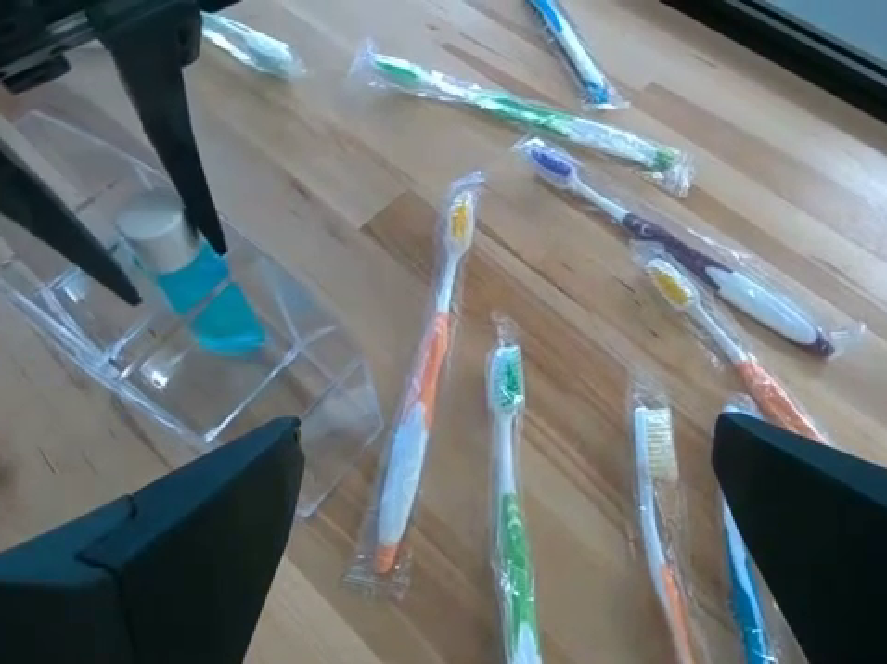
the bottle near (210,295) separation from fingertips (meters): 0.18
